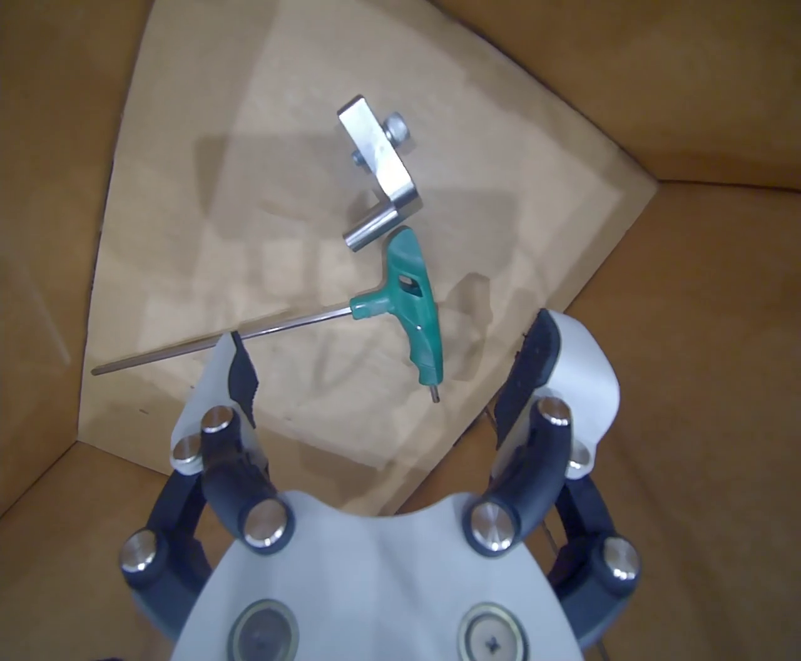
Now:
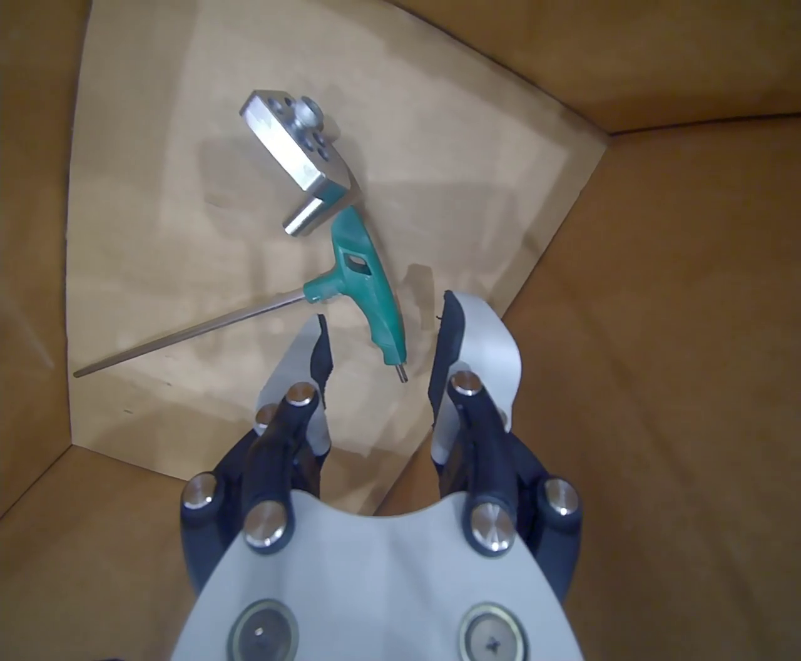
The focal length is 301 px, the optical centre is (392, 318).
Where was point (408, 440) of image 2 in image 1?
[431, 456]
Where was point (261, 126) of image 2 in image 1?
moved
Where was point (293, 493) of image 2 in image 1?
on the gripper
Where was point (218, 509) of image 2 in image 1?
on the gripper
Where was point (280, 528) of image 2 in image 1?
on the gripper
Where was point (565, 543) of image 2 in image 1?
on the gripper
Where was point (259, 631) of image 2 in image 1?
on the gripper
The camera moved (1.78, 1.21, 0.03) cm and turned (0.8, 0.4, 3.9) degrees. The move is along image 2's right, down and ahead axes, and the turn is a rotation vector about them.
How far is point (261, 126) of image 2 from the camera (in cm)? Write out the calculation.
In image 1: it moved, so can't triangulate
Estimated depth ≈ 9.1 cm
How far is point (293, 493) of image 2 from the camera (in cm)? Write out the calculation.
In image 1: it moves with the camera, so can't triangulate
Estimated depth ≈ 6.1 cm
